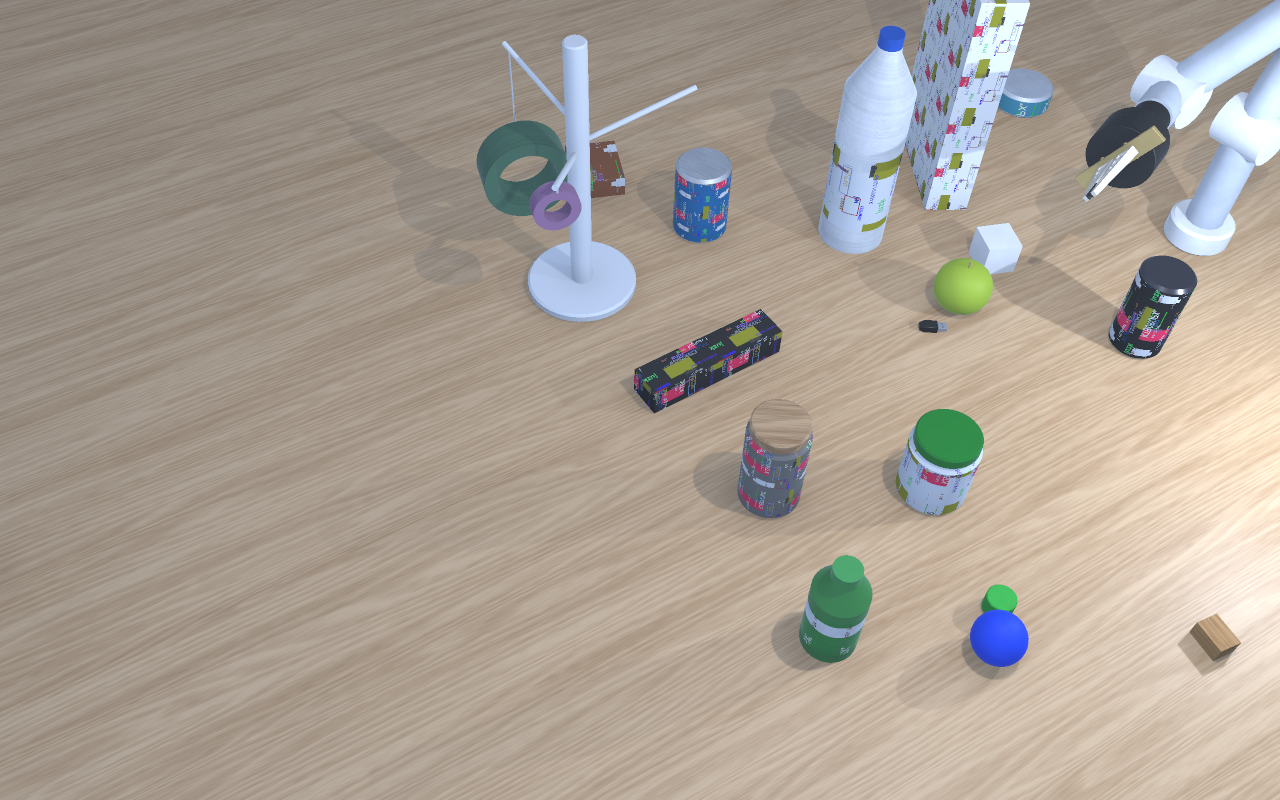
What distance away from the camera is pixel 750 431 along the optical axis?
3.931 ft

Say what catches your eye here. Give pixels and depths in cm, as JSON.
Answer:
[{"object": "can", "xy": [1026, 93], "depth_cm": 173.1}, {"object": "bottle", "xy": [835, 610], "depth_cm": 109.6}]

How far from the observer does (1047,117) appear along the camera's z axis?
175.2cm

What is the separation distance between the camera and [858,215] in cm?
150.0

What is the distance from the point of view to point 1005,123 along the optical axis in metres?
1.740

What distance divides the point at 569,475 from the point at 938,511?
0.416 meters

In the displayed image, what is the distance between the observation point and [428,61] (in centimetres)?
181.6

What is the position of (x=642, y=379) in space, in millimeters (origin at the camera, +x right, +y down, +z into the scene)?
(3, -24, 1357)

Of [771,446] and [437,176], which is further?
[437,176]

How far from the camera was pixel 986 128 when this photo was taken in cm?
150.5

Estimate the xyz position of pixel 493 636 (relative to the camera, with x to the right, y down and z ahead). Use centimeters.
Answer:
(-15.1, 24.4, 118.1)

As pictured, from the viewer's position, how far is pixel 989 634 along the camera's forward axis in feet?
3.730

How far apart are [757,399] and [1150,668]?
20.31 inches

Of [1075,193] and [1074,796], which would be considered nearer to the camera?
[1074,796]

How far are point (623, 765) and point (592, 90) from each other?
107.2cm

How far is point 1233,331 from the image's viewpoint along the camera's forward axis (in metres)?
1.474

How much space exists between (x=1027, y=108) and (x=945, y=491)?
0.770m

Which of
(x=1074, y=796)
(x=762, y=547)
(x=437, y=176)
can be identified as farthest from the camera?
(x=437, y=176)
